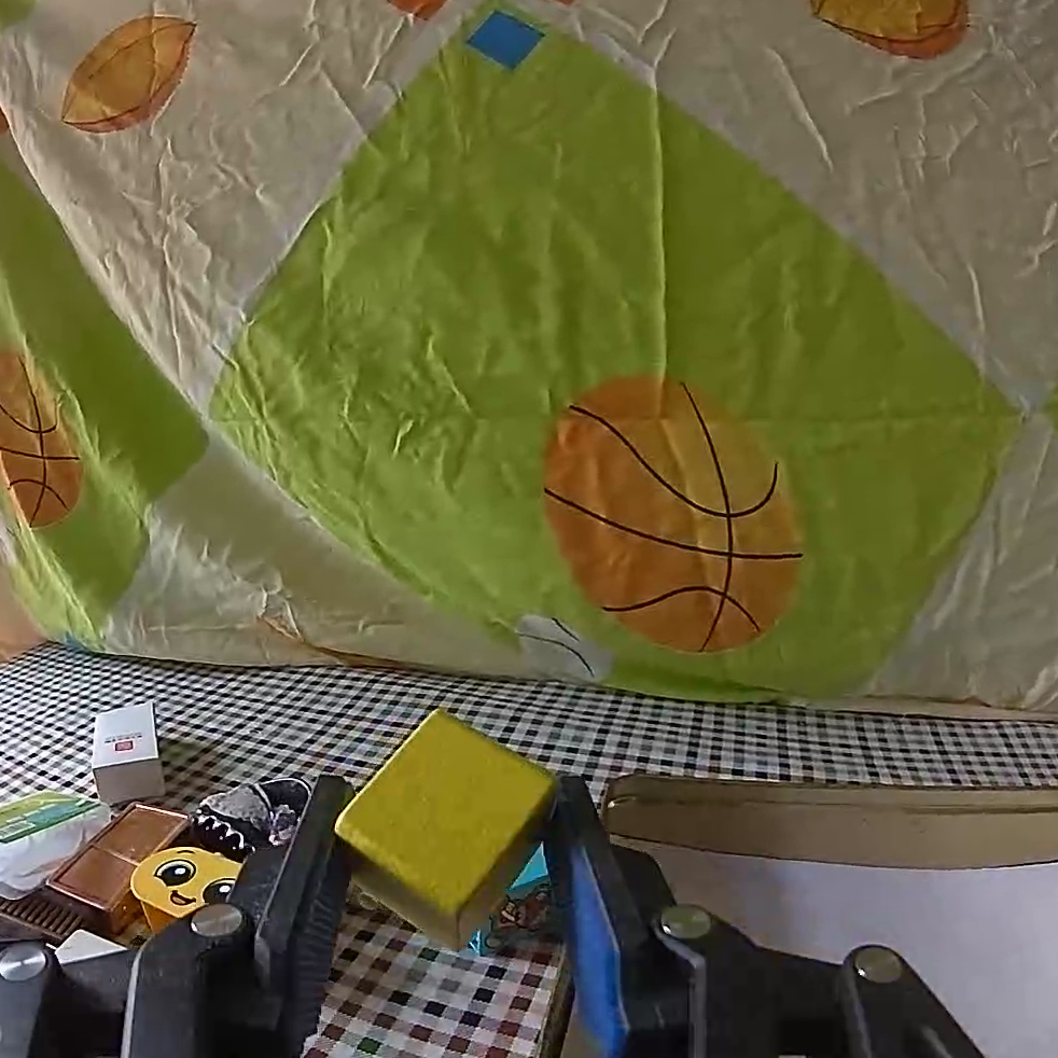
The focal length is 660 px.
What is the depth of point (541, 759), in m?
0.373
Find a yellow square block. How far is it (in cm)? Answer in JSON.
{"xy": [442, 835], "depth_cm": 9.6}
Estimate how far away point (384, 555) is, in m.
0.439
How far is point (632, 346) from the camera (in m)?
0.337
